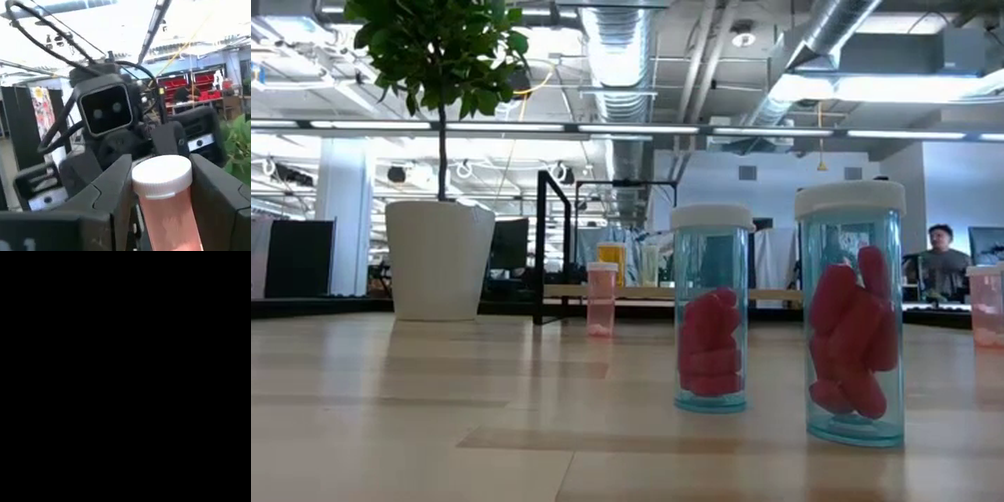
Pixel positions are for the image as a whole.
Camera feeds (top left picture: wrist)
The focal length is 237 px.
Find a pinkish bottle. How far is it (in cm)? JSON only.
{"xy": [168, 214], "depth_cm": 9.1}
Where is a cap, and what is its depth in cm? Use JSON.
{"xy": [162, 175], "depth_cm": 9.0}
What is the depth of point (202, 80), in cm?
458.4
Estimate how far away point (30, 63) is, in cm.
397.9
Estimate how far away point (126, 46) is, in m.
4.240
